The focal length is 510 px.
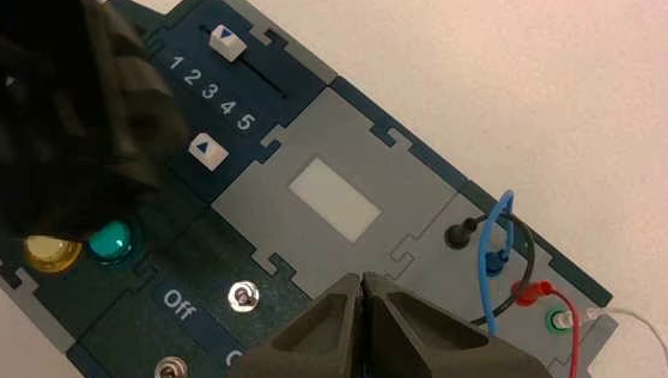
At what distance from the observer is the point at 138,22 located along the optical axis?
12.61 inches

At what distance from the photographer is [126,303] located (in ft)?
0.893

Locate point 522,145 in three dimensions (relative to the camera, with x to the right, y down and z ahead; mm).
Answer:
(117, -27, 315)

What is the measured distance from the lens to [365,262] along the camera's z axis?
0.278m

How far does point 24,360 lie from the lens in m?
0.279

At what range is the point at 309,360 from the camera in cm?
8.4

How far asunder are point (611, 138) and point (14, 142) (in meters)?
0.311

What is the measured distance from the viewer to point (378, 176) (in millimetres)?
292

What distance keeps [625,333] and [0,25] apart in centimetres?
31.9

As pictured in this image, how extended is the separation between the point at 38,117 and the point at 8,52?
2.1 cm

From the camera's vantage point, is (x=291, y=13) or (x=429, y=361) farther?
(x=291, y=13)

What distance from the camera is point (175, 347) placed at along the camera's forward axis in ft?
0.872

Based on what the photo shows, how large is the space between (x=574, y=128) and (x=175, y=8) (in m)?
0.260

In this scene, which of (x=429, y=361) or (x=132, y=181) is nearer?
(x=429, y=361)

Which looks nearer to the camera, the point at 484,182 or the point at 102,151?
the point at 102,151

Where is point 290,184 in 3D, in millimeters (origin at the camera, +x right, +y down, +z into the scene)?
(-25, -2, 291)

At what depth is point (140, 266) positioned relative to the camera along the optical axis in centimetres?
27.8

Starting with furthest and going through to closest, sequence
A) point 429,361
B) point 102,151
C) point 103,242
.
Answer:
point 103,242, point 102,151, point 429,361

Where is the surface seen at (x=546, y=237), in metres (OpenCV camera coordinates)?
(0.123, 0.028, 0.293)

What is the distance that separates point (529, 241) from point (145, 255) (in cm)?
20.9

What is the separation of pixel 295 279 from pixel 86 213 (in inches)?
5.31

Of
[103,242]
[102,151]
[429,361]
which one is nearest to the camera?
[429,361]

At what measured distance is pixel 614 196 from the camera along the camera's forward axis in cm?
30.2
